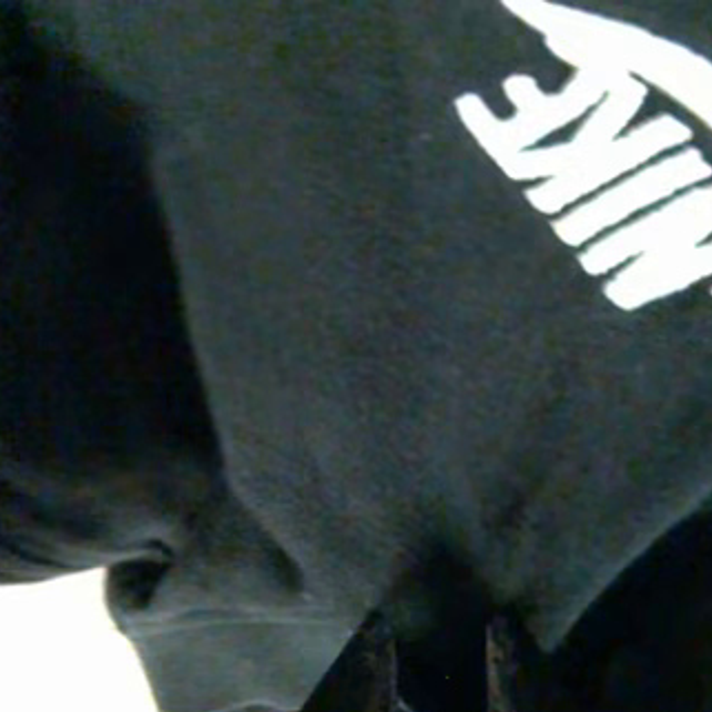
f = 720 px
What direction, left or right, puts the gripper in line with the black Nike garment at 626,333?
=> Right.
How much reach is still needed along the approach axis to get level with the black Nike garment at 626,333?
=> 2.3 cm.
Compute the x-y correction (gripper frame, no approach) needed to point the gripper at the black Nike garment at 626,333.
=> Right 2.5 cm and up 3.7 cm.
